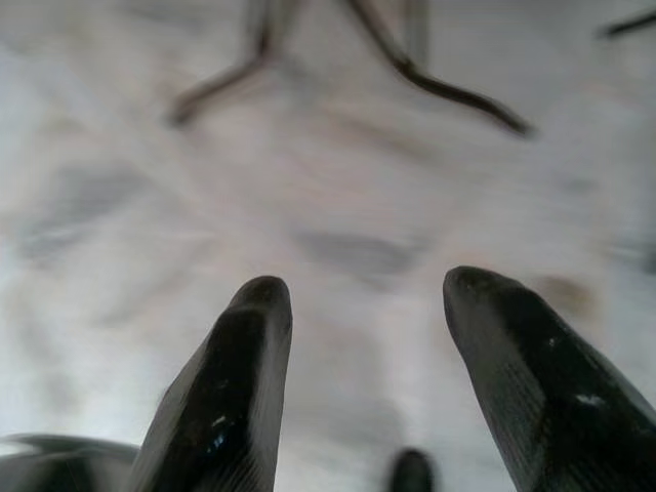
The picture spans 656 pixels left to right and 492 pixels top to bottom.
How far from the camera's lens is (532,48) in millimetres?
824

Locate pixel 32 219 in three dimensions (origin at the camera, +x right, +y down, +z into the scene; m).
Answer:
(-0.592, -0.050, 0.822)

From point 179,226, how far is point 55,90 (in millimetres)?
419

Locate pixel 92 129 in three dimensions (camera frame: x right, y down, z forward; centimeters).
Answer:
(-48.7, -23.7, 84.9)

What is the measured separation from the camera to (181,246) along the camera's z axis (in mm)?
797

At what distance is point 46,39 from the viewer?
35.84 inches

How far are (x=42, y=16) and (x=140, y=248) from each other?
1.979 feet

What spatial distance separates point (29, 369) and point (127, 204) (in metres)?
0.354

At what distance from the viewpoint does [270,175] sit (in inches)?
31.70

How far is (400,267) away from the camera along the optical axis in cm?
76.7

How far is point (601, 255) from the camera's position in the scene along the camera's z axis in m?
0.777

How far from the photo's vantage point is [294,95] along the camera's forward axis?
0.830 metres

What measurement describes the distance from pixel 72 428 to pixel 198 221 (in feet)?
1.399

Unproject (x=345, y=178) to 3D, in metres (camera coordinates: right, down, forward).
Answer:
(0.032, -0.126, 0.796)

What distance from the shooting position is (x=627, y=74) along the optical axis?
0.805 m

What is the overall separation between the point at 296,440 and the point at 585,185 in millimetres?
697

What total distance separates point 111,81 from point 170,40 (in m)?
0.152

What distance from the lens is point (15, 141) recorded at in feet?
2.811
